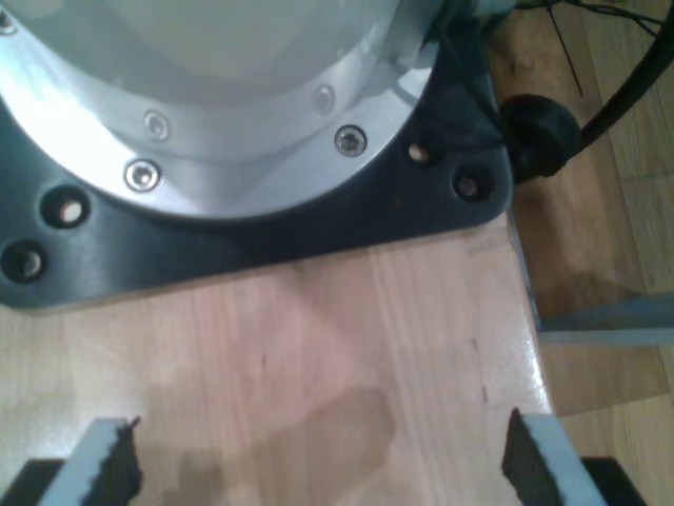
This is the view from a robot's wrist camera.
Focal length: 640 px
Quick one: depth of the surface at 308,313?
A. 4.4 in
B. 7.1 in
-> B
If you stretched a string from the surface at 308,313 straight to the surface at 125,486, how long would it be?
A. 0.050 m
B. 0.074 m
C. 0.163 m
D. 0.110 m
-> B
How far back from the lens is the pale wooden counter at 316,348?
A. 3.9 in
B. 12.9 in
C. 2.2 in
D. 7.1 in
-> D
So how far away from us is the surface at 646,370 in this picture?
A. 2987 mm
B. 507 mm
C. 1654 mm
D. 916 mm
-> D
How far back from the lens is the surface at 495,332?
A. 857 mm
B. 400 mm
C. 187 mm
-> C
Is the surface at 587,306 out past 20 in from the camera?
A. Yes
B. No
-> A
